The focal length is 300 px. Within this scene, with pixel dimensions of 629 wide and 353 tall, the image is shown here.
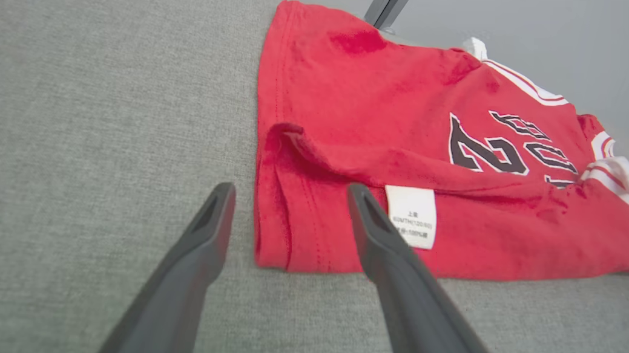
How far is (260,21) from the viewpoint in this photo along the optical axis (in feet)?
0.763

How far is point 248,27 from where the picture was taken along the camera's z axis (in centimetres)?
22.0

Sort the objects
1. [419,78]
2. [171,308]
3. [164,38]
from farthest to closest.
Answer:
[419,78] > [164,38] > [171,308]

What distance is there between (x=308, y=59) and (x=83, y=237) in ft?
0.562

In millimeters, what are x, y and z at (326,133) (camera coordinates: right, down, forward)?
(7, -26, 179)

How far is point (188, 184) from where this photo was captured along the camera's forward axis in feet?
0.440

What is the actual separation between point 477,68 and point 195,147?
0.865 ft

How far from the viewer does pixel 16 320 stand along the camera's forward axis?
0.090 meters

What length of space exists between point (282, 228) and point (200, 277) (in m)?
0.060

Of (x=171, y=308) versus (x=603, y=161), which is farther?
(x=603, y=161)

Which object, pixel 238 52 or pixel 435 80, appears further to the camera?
pixel 435 80

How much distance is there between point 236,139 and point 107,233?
0.073 metres

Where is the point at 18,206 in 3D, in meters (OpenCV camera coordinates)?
(-0.113, 0.012, 0.105)

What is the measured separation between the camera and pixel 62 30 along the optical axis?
0.506 ft

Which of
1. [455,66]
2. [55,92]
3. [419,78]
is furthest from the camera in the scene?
[455,66]

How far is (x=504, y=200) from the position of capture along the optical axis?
0.194 metres

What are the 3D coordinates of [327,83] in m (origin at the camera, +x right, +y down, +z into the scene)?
(0.009, -0.066, 0.207)

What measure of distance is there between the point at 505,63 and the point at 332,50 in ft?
2.124

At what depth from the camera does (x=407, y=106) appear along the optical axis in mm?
225

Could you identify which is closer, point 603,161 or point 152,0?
point 152,0

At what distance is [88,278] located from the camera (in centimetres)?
10.3

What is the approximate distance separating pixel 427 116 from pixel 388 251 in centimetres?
17.3

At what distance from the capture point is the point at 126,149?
13.2 centimetres
